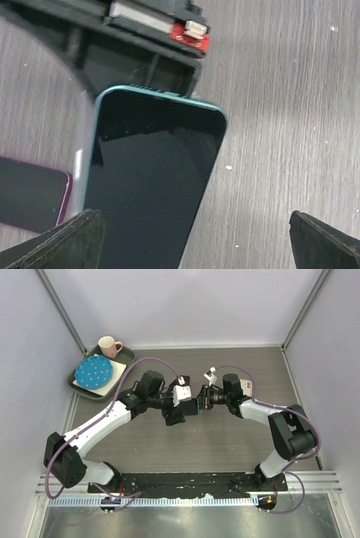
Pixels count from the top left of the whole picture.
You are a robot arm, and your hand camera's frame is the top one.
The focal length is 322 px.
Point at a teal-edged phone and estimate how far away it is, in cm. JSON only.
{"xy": [150, 197], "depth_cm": 18.9}
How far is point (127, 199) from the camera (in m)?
0.185
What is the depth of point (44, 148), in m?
0.349
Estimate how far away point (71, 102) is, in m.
0.352
